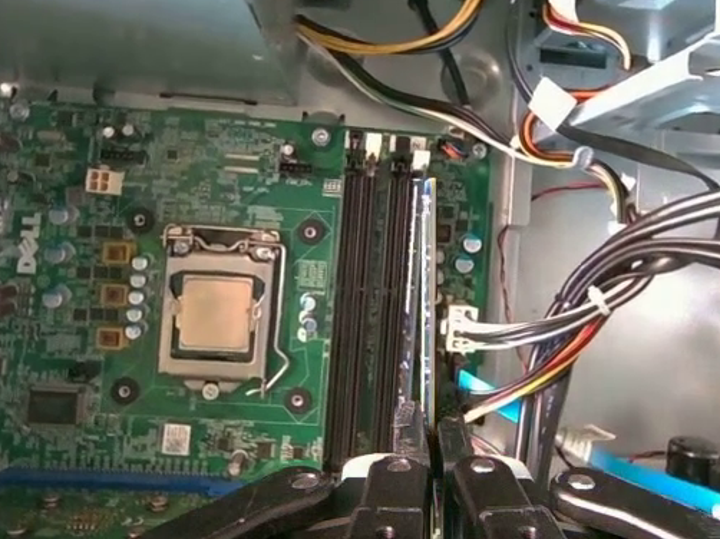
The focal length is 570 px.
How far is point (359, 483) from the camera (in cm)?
10.1
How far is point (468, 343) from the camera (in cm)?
23.7
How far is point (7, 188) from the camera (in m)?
0.25
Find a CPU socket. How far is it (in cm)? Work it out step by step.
Position in the image: (223, 274)
Opposite edges: (217, 380), (225, 228)
Size in the image = sqrt((225 - 217)^2 + (380 - 228)^2) = 152 px
Actual size: about 6.6 cm
Depth = focal length * actual size / size in the image = 570 * 6.6 / 152 = 24.8 cm
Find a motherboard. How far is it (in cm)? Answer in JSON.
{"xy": [157, 268], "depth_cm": 25.0}
